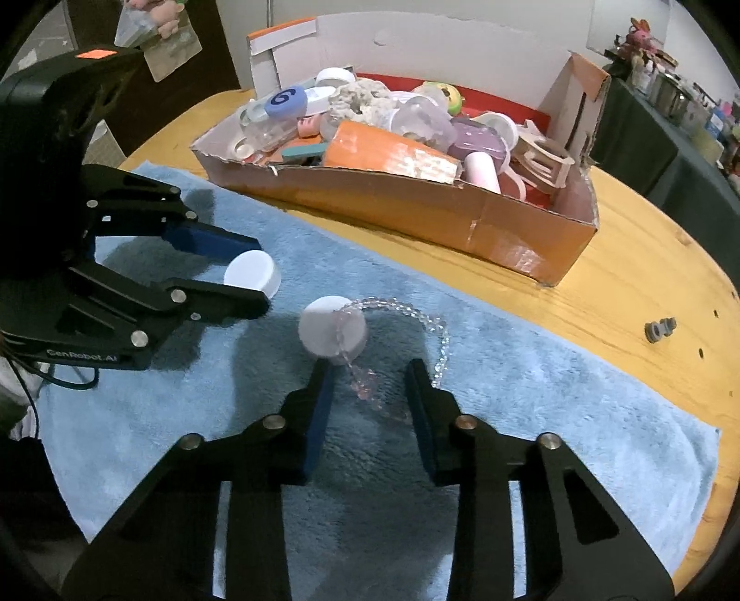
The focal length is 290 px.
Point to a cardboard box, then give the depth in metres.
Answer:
(417,207), 0.136 metres

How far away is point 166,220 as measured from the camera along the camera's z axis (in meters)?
0.13

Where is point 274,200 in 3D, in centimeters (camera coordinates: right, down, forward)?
(-6.8, -6.9, 19.4)

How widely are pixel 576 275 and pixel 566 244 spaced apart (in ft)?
0.18

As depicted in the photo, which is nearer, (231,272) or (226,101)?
(231,272)

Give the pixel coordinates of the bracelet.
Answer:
[434,328]

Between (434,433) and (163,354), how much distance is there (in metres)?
0.15

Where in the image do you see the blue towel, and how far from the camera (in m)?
[531,370], 0.118 m

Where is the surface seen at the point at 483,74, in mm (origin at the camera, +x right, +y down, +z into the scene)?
(116, -221, 204)

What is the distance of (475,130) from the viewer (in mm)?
141

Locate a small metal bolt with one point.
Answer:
(660, 329)

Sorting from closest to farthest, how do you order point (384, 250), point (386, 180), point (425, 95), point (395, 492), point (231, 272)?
point (395, 492) → point (386, 180) → point (231, 272) → point (384, 250) → point (425, 95)

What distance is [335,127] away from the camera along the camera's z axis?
0.16 m

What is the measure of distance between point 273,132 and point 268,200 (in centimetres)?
5.1

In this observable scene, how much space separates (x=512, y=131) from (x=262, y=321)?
0.19 metres

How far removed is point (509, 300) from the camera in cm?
14.4

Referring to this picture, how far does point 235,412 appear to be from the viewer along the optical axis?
118 millimetres

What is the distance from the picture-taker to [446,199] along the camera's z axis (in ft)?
0.39

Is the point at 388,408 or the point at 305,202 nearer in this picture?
the point at 388,408

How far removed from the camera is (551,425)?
0.337ft

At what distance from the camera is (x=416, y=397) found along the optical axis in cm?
9.4
